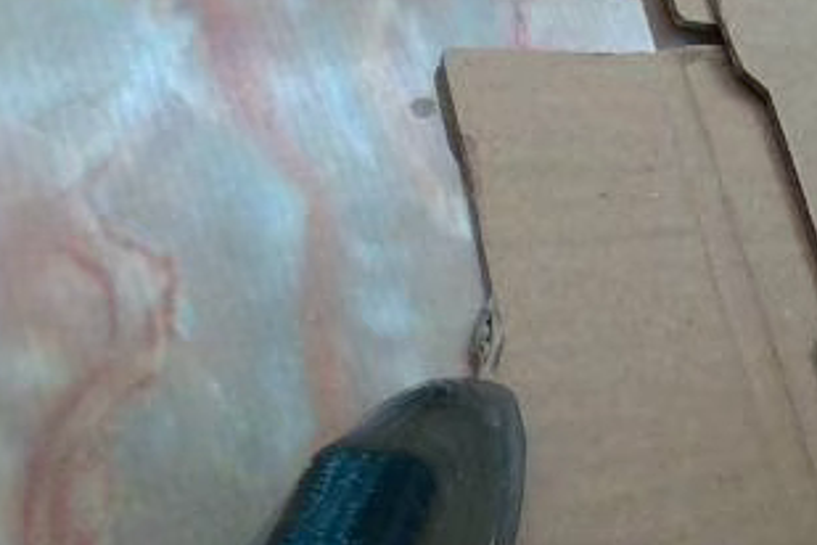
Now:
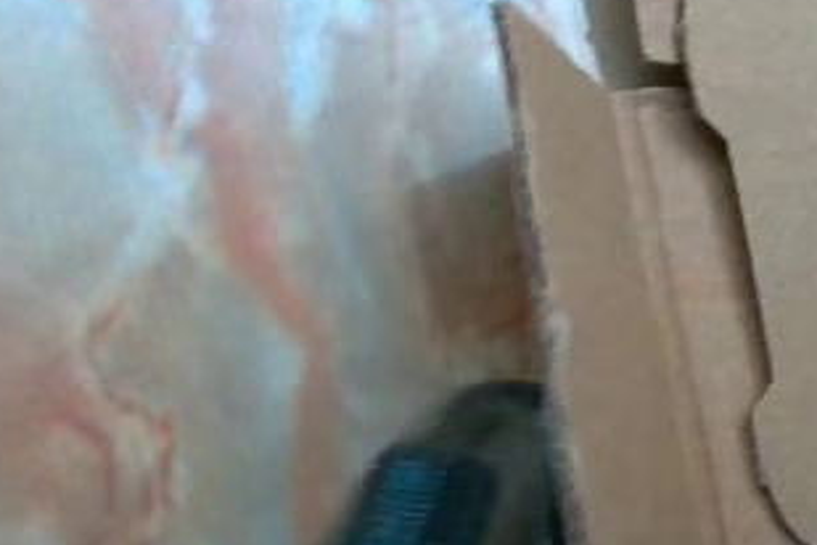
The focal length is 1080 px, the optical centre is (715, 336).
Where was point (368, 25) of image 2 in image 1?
out of view
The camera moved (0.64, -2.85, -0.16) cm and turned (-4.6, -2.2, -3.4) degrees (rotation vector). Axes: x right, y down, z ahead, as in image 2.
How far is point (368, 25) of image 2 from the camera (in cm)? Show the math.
In image 1: out of view, so can't triangulate
Depth by eye ~ 13.6 cm
